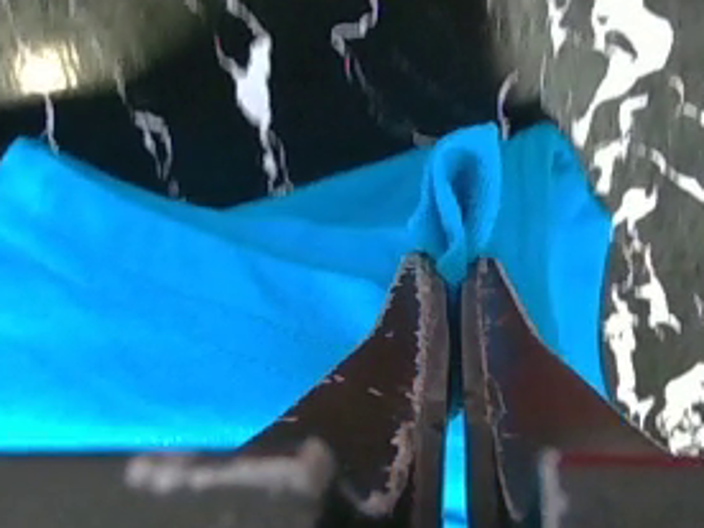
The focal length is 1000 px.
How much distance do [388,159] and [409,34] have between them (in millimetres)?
44

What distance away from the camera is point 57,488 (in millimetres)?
37

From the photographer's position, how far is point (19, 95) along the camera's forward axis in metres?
0.337

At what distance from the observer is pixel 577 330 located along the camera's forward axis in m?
0.359

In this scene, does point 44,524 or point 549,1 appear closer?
point 44,524

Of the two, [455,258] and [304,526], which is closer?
[304,526]

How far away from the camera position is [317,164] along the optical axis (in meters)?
0.343

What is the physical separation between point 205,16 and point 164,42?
1.6 cm

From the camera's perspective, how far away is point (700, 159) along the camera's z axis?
1.106 feet

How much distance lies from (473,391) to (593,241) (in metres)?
0.260

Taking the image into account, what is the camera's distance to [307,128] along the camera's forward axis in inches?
13.30

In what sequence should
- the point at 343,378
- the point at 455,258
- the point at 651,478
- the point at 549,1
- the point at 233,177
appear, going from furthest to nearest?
the point at 233,177 → the point at 549,1 → the point at 455,258 → the point at 343,378 → the point at 651,478

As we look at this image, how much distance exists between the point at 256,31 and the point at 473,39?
7.1cm

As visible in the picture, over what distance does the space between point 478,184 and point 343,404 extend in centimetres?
6.6

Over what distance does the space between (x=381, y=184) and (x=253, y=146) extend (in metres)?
0.046

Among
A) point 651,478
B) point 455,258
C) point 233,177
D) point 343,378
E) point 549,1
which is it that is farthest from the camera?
point 233,177

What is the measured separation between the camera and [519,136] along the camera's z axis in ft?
1.097

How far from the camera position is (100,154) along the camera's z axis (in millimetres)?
344

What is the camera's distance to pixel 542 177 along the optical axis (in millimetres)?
336

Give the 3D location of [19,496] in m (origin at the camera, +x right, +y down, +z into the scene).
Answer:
(-0.011, 0.008, 0.036)

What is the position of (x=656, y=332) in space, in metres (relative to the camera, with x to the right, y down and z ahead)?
(0.113, 0.026, 0.365)

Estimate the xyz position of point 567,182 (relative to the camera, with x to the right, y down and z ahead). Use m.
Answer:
(0.075, -0.028, 0.340)

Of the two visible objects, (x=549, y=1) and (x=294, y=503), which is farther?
(x=549, y=1)
